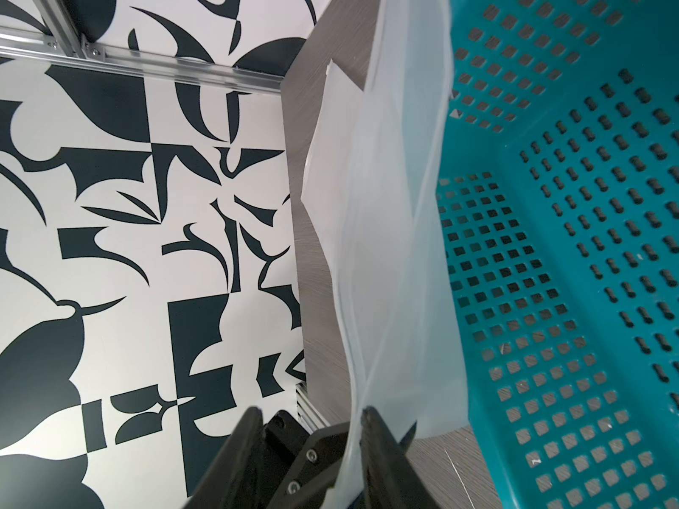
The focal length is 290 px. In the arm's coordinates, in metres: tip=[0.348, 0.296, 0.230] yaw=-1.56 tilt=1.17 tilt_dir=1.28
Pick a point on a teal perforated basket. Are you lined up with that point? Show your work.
Teal perforated basket: pixel (588, 200)
Going straight down, the gripper lands at: (627, 319)
Gap right in the image ~ -0.029 m
Gap up in the image ~ 0.068 m
Image right, in the arm's axes = (cos(yaw), sin(yaw)) = (cos(-1.56), sin(-1.56)) = (0.011, -1.000)
Image up, in the arm's axes = (-sin(yaw), cos(yaw)) = (1.000, 0.011)
Move = gap right * image right + gap up * image up = -0.029 * (0.011, -1.000) + 0.068 * (1.000, 0.011) = (0.068, 0.030) m
Target = tip + move = (0.348, 0.296) + (0.068, 0.030) = (0.416, 0.326) m
Length of the move = sqrt(0.068**2 + 0.030**2) = 0.074 m
Lined up (within 0.02 m)? 0.074 >= 0.02, so no
